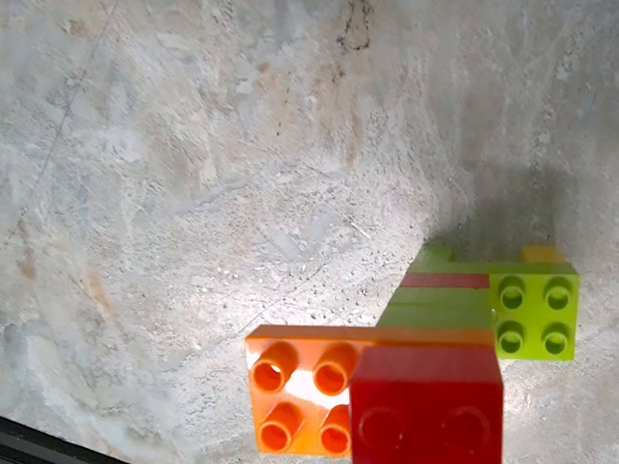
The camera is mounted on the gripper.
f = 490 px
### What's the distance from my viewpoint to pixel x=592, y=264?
21.5 cm

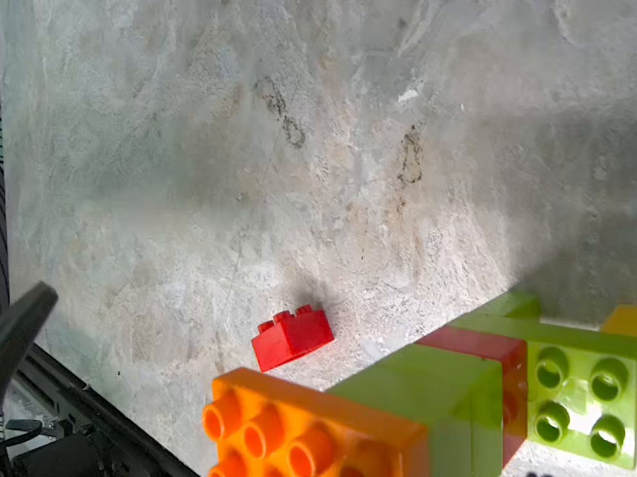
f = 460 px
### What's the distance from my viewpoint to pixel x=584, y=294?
17.0 cm

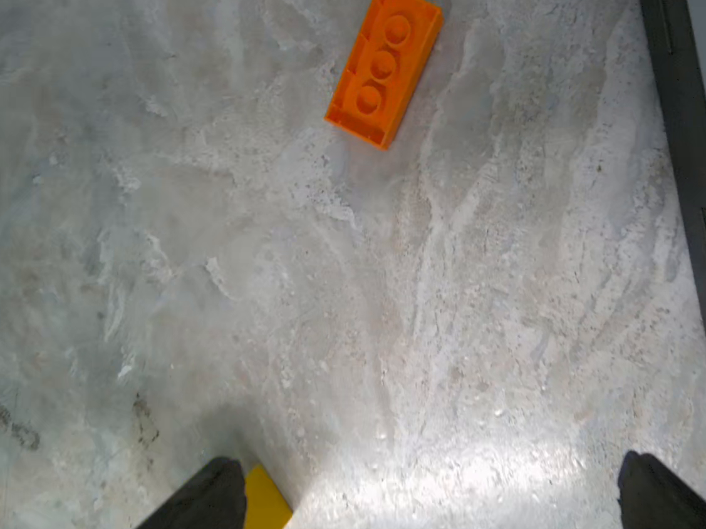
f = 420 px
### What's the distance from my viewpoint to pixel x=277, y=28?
21.5 cm

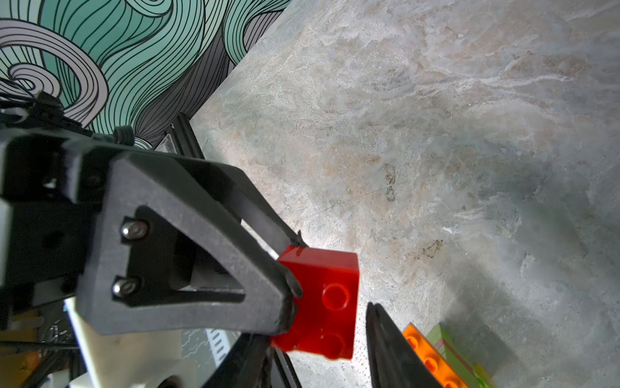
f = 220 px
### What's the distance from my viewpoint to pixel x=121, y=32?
45.4 cm

